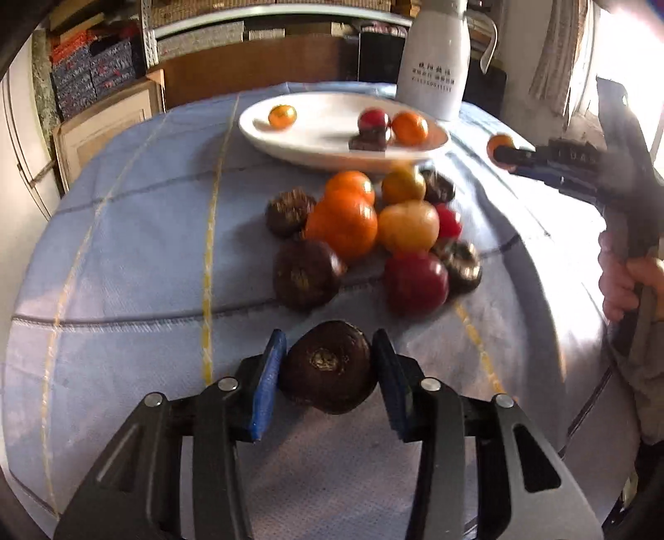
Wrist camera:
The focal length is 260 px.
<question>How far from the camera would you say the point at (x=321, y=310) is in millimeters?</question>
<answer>148 mm.</answer>
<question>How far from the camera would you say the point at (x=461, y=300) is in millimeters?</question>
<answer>156 mm.</answer>
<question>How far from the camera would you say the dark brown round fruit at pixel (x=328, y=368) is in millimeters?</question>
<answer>98 mm.</answer>
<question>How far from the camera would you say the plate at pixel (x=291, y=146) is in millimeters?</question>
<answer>194 mm.</answer>
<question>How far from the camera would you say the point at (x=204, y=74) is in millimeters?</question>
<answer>740 mm.</answer>
